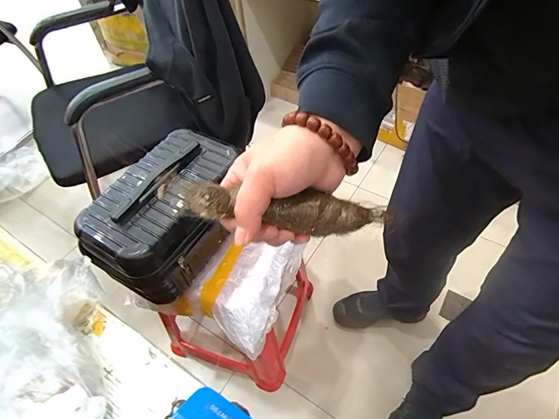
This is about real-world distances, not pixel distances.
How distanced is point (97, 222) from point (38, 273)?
0.879 ft

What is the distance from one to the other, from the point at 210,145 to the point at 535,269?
0.601 meters

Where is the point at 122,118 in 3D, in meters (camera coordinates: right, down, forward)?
(-0.443, -0.256, 0.972)

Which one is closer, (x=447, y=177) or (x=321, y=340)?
(x=447, y=177)

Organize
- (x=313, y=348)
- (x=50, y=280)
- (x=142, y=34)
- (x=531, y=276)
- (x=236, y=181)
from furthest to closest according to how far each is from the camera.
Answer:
1. (x=142, y=34)
2. (x=313, y=348)
3. (x=531, y=276)
4. (x=50, y=280)
5. (x=236, y=181)

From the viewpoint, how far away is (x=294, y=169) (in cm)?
27.5

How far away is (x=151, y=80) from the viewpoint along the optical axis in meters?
0.909

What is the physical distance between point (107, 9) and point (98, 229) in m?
1.035

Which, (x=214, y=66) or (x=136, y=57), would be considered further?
(x=136, y=57)

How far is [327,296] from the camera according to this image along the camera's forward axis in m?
1.198

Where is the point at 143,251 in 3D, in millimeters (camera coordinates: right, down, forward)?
(-224, 70, 567)

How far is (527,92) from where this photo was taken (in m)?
0.367

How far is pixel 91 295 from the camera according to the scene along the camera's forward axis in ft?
1.218

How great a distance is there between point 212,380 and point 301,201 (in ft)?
3.139

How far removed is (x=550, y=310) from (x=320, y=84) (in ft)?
1.598

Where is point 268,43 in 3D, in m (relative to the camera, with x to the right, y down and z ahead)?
(-0.059, -0.878, 1.819)

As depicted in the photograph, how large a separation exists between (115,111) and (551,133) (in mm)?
952

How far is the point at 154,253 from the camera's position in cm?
57.9

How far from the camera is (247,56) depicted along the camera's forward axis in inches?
40.56

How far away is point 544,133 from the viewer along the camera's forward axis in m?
0.381

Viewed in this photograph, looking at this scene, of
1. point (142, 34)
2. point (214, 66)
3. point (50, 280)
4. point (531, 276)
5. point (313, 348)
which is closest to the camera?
point (50, 280)

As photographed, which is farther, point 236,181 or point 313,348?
point 313,348

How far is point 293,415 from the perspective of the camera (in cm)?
102.7
